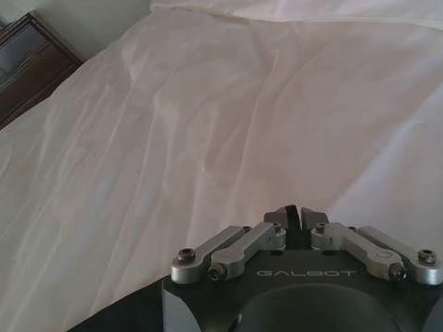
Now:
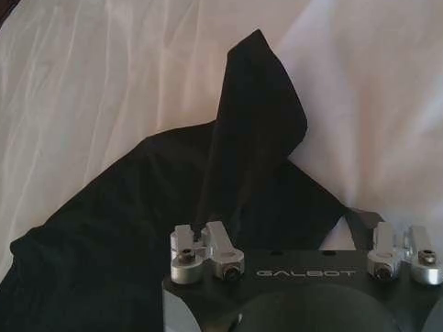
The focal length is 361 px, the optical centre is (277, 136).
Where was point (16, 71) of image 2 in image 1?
[57, 143]
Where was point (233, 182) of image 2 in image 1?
out of view
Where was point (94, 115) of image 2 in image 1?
[120, 221]
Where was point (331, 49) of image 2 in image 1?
[391, 233]
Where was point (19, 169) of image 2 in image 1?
[32, 263]
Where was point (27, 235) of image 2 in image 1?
out of view
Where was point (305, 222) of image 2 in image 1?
out of view
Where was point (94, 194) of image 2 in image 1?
out of view
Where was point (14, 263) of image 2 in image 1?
out of view
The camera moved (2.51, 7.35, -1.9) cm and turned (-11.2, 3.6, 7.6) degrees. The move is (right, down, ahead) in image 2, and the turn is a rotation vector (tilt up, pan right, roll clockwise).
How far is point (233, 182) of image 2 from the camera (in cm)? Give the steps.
Match in image 1: out of view, so can't triangulate
Depth by eye ≈ 26.0 cm
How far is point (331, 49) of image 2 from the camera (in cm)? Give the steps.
Match in image 1: (391, 233)
Lens distortion: small
Without the rotation = (391, 233) rotated by (11.2, -3.6, -7.6) degrees = (370, 146)
Shift in y = 146 − 49 = 97 px
Pixels from centre = 146 − 136 = 10 px
Depth = (focal length × move down − pixels from centre × move ahead) / shift = (361 × 7.35 − 10 × (-1.9)) / 97 = (2653.35 − (-19)) / 97 = 2672.35 / 97 = 27.6 cm
